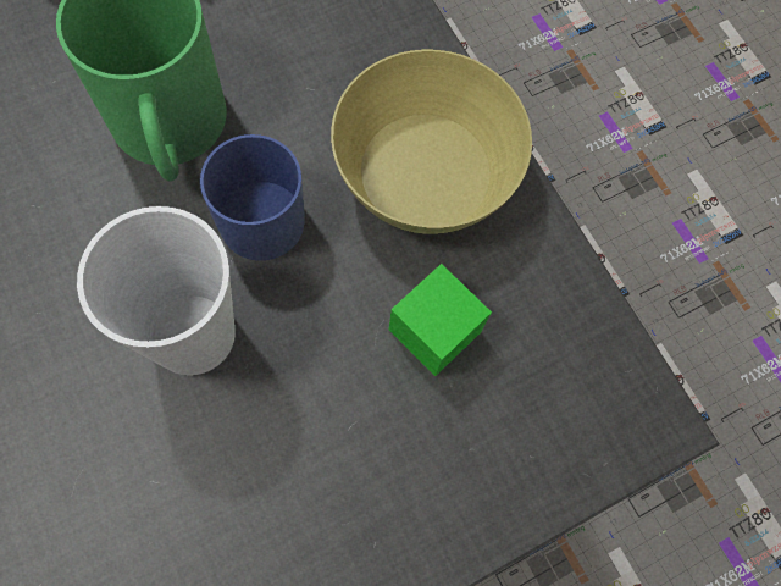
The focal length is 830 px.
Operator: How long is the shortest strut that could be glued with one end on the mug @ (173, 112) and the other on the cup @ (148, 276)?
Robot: 2.2 inches
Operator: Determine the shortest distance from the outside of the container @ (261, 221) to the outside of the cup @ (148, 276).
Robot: 1.0 inches
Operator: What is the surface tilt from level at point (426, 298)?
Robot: 0°
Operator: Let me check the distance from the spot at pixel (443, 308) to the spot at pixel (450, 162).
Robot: 5.2 inches
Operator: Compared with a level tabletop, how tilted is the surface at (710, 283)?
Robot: 0°
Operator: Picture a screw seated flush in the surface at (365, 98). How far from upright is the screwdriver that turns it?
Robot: 71°
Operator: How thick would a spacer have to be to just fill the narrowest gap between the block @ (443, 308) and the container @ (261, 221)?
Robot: 3.4 inches
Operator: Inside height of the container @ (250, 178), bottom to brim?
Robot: 2.4 inches
